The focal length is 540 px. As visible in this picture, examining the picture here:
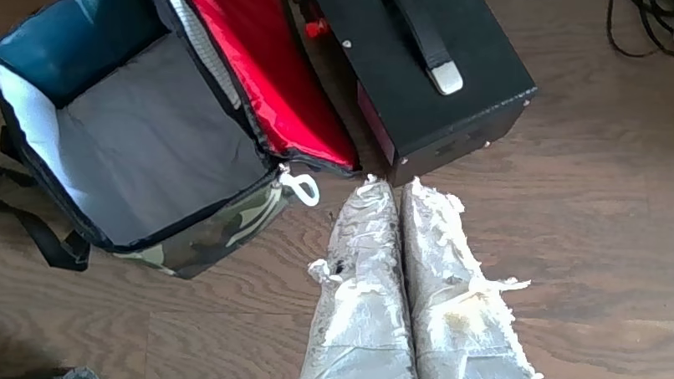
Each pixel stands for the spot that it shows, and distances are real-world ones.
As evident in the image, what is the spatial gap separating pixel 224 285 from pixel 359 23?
34.9 cm

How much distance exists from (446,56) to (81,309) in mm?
530

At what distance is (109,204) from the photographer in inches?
24.97

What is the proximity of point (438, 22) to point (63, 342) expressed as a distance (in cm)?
58.4

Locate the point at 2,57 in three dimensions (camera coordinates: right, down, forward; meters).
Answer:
(-0.363, -0.142, 0.600)

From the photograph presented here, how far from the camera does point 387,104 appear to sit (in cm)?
57.5

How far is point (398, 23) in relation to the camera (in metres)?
0.60

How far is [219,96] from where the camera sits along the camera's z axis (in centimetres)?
57.3

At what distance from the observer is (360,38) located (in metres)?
0.60

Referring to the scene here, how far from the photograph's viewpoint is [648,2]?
0.75m

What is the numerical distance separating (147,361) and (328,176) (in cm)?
32.2

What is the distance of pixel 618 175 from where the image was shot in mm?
686

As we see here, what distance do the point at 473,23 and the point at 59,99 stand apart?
53.3 cm

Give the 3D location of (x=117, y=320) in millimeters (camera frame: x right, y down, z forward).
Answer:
(-274, 163, 663)

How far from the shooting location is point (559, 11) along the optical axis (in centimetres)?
75.6

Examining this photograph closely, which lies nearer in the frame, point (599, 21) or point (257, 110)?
point (257, 110)

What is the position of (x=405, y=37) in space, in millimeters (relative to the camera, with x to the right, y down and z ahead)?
(73, -164, 598)

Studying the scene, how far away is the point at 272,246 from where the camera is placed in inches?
26.78

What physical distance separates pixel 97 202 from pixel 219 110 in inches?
8.06
